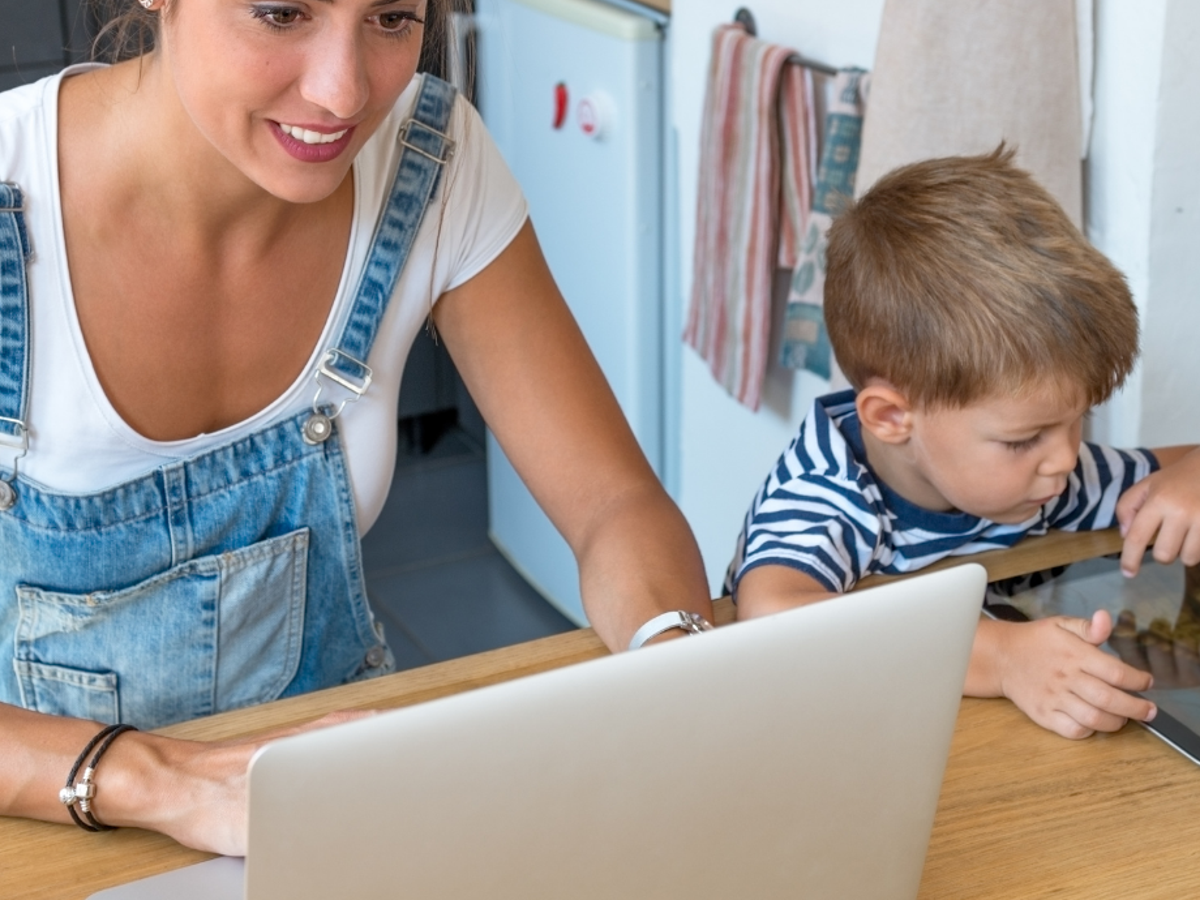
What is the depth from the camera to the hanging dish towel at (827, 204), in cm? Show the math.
Edge pixels: (843, 67), (802, 368)
Actual size across the view ≈ 31.8 cm
Apparent size = √((843 − 802)² + (368 − 67)²) = 304 px
Focal length ≈ 2040 px
Distance = focal length × actual size ÷ apparent size = 2040 × 31.8 ÷ 304 = 213.4 cm
